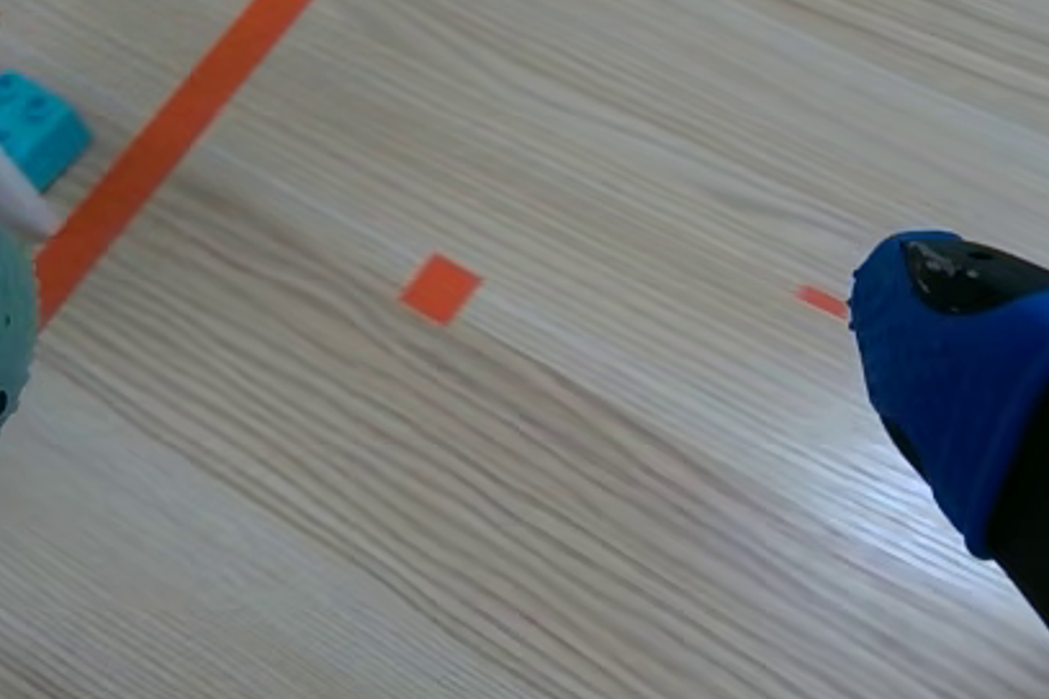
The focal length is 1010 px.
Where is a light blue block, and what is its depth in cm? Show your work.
Location: (32, 122)
Endpoints: (6, 147), (57, 96)
Size in the image = √((57 - 6)² + (147 - 96)²) = 72 px
Real size ≈ 2.4 cm
Distance = focal length × real size / size in the image = 1010 × 2.4 / 72 = 33.7 cm
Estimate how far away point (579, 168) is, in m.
0.34
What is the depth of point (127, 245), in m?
0.34
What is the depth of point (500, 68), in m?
0.36
